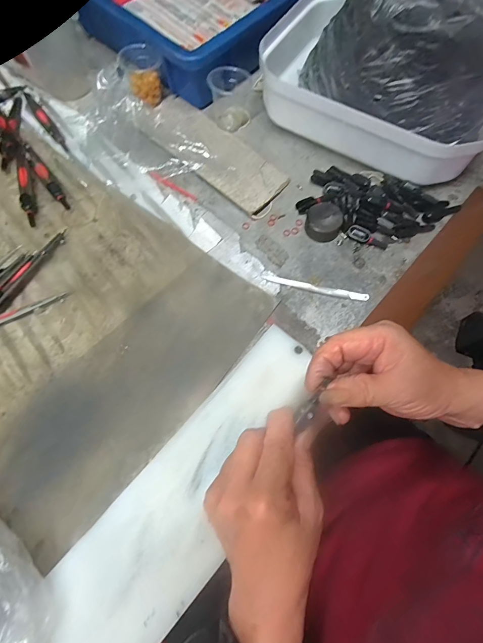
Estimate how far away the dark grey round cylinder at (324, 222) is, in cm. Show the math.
Edge pixels: (323, 202), (323, 243)
Actual span ≈ 4.4 cm
Apparent span = 243 - 202 = 41 px
Focal length ≈ 340 px
Depth = focal length × actual span / apparent span = 340 × 4.4 / 41 = 36.5 cm
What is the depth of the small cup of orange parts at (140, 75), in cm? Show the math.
Edge pixels: (145, 43), (145, 103)
Actual span ≈ 7.5 cm
Apparent span = 103 - 43 = 60 px
Depth = focal length × actual span / apparent span = 340 × 7.5 / 60 = 42.5 cm
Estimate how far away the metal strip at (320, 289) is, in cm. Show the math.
Edge pixels: (262, 277), (369, 299)
Actual span ≈ 11.2 cm
Apparent span = √((369 - 262)² + (299 - 277)²) = 109 px
Depth = focal length × actual span / apparent span = 340 × 11.2 / 109 = 34.9 cm
